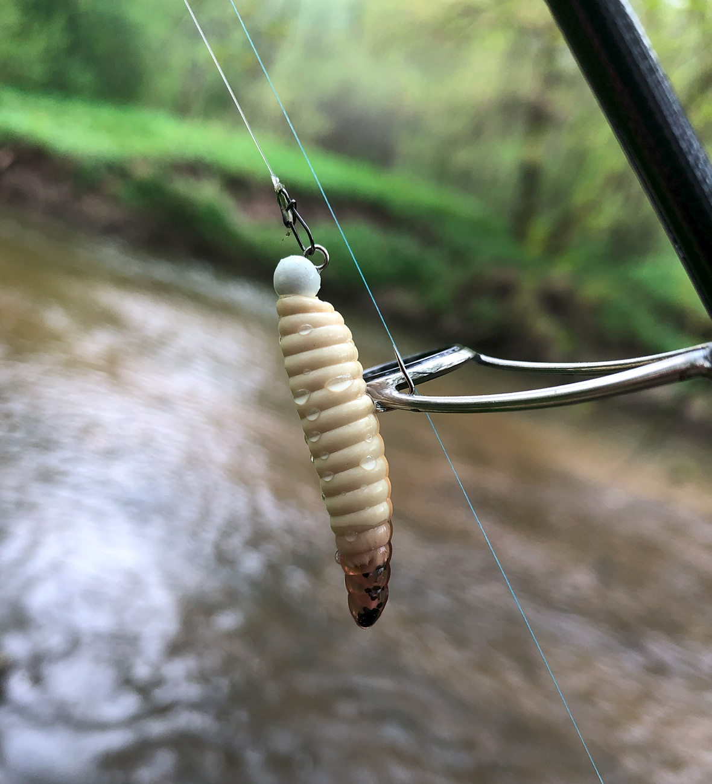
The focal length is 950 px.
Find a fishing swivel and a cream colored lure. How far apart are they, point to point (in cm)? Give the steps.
Fishing swivel: at (295, 222), depth: about 11.5 cm
Cream colored lure: at (337, 434), depth: about 10.6 cm
Offset in the image plane: about 2.6 cm
Depth offset = 11.5 - 10.6 = 0.9 cm
Straight-line distance = sqrt(offset in the image plane^2 + depth offset^2) = sqrt(2.6^2 + 0.9^2) = 2.8 cm
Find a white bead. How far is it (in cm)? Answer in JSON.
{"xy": [296, 277], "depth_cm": 10.7}
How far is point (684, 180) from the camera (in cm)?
8.0
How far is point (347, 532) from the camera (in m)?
0.109
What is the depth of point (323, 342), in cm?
10.7
